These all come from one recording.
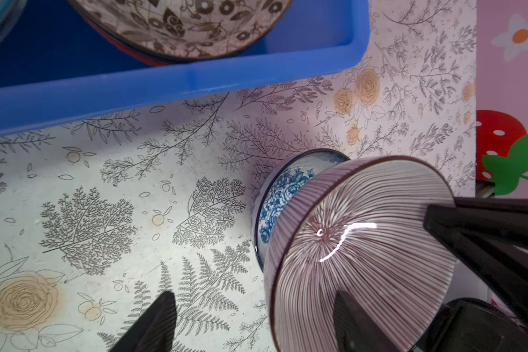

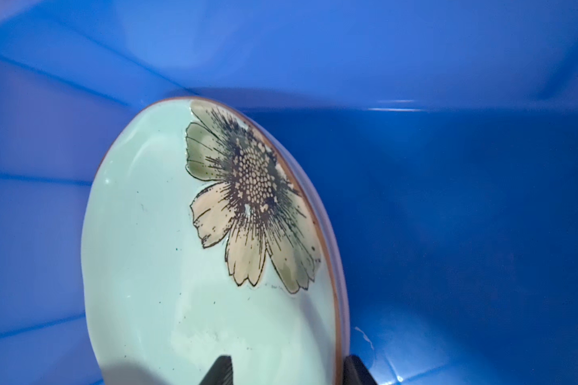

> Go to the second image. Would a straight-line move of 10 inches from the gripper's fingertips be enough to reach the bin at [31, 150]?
yes
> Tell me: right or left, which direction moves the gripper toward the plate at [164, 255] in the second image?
left
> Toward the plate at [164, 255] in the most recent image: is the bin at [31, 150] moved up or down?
down
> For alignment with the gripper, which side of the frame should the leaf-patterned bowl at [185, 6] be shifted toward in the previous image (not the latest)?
right
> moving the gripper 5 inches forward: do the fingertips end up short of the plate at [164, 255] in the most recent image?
no
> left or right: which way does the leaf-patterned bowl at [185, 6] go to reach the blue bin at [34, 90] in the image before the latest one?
left
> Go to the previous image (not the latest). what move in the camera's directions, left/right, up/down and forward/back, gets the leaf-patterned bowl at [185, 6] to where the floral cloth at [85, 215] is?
3.3 inches to the left, then 4.7 inches down, then 1.4 inches forward
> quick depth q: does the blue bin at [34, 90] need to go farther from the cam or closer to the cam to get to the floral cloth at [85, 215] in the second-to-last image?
farther
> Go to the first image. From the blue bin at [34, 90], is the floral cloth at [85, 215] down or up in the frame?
down
